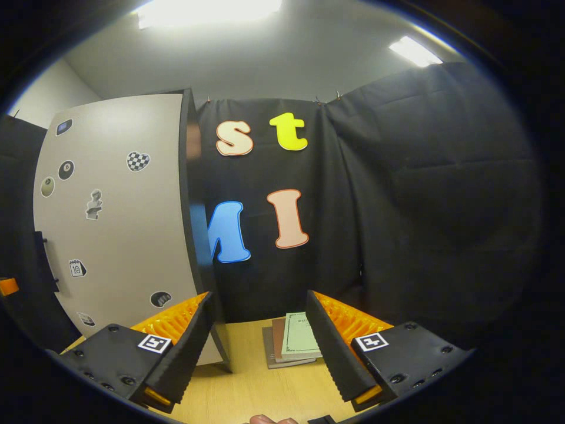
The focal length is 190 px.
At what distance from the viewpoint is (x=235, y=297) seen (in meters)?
0.757

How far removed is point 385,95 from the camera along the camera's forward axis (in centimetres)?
65.5

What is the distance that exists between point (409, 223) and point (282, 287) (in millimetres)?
665

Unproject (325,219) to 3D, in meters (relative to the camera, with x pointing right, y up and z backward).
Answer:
(0.213, -0.040, -0.901)

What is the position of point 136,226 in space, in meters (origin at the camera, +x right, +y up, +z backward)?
(-0.274, -0.030, -0.276)

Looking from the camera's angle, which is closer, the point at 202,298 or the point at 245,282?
the point at 202,298

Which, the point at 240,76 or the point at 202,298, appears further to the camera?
the point at 240,76

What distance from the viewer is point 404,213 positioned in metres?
0.695

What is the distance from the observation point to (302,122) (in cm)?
97.0

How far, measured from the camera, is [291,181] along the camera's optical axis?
89.5cm

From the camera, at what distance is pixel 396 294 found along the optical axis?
687 mm

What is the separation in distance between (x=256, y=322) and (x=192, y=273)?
2.017ft

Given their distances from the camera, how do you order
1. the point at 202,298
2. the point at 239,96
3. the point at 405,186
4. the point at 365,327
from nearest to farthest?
1. the point at 365,327
2. the point at 202,298
3. the point at 405,186
4. the point at 239,96

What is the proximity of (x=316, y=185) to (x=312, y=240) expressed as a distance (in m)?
0.312

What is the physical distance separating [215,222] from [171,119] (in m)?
0.510

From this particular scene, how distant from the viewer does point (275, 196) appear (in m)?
0.859

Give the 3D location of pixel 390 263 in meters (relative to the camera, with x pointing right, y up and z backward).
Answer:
(0.507, -0.261, -0.736)

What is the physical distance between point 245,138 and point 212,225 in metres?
0.503

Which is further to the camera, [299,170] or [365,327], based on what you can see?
[299,170]

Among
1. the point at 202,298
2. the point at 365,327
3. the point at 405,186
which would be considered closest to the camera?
the point at 365,327

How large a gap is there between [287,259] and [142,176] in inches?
28.28

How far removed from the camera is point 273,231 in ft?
2.759

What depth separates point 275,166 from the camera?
88.4 centimetres
